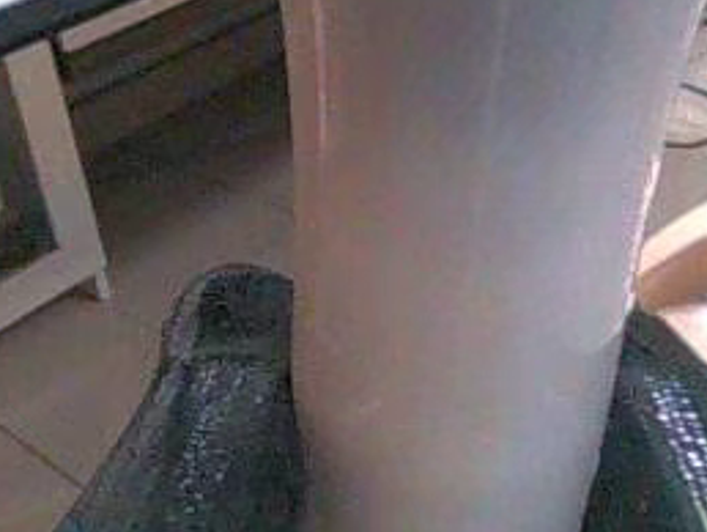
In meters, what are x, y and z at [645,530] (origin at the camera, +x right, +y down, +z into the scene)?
(0.017, 0.016, 0.068)

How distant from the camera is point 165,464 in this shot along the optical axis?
0.064 metres

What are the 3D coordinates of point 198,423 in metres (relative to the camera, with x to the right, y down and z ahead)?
(-0.009, 0.009, 0.067)

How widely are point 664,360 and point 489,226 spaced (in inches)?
1.00

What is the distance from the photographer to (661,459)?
0.070 meters

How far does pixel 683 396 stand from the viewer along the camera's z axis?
0.074 meters

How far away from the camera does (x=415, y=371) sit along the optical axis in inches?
2.50

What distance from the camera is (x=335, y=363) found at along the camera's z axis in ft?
0.219

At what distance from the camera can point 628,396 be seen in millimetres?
75

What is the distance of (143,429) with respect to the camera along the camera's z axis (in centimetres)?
7.0

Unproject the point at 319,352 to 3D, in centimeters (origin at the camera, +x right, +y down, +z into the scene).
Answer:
(-0.2, 0.5, 6.8)

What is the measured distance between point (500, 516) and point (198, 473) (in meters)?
0.019

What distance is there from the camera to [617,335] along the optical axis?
0.067 metres

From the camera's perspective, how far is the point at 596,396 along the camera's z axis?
6.8 centimetres
